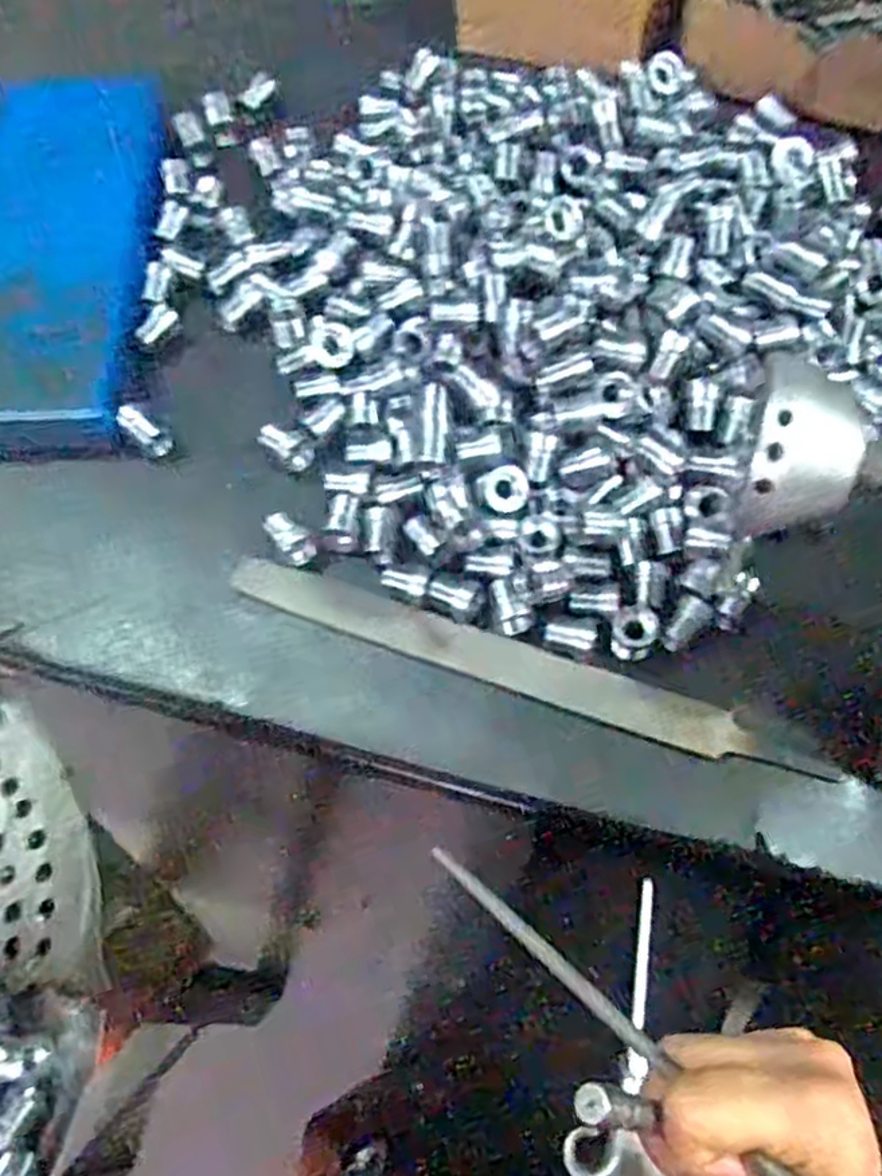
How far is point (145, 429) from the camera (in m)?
0.455
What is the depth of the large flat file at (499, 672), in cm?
41.9
